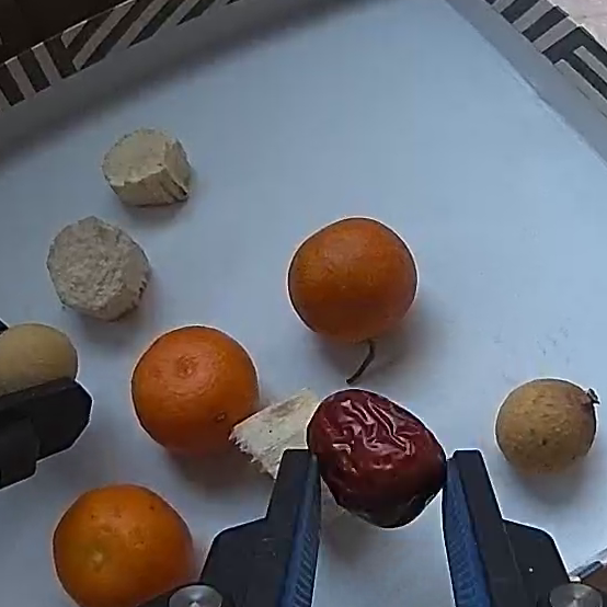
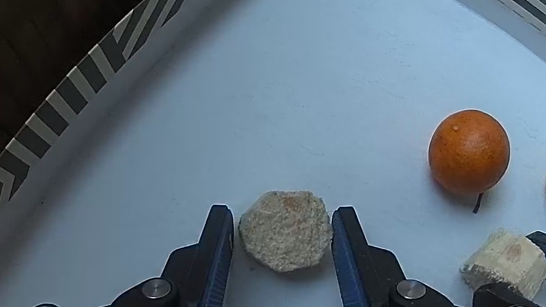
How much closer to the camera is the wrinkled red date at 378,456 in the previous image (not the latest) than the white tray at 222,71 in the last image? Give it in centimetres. 4.5
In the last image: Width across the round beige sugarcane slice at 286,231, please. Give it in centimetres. 3.0
